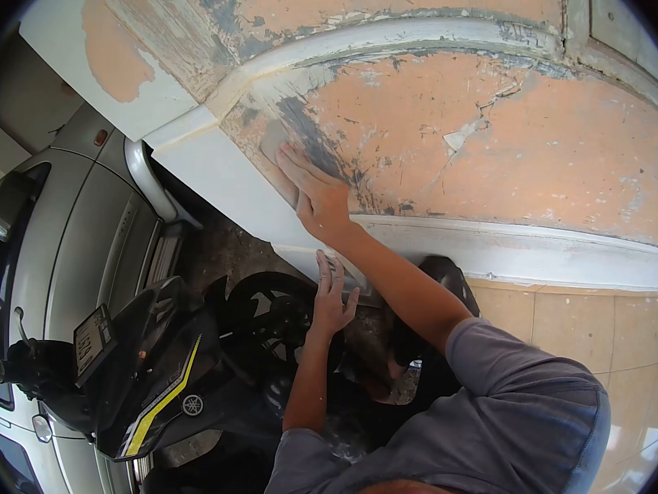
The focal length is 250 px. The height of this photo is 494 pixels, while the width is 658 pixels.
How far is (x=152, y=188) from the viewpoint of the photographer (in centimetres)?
91.4

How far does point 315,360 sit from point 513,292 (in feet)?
2.01

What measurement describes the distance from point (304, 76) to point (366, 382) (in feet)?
2.99

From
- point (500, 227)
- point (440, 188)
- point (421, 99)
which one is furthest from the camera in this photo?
point (500, 227)

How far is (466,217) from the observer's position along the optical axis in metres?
0.38

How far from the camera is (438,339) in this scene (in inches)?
13.15

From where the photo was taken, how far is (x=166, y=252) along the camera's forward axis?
105.7 cm

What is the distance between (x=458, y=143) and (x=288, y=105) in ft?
0.67

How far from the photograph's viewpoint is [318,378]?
44.4cm

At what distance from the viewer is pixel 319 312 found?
0.50 meters

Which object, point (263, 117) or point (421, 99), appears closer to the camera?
point (421, 99)

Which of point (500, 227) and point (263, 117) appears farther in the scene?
point (500, 227)

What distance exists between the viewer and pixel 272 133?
0.28m

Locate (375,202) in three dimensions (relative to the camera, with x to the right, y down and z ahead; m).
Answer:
(0.079, -0.076, 0.421)

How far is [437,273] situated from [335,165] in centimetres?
32.7

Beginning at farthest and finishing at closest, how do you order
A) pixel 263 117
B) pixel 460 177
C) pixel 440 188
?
pixel 440 188, pixel 460 177, pixel 263 117

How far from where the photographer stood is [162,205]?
0.99 metres

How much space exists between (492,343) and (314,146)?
1.105 ft

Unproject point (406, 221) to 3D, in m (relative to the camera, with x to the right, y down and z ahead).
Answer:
(0.143, -0.047, 0.453)

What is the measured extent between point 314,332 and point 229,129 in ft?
1.31

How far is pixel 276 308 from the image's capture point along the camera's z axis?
2.711 feet

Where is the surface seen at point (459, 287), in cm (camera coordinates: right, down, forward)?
(28.1, 8.4, 48.9)
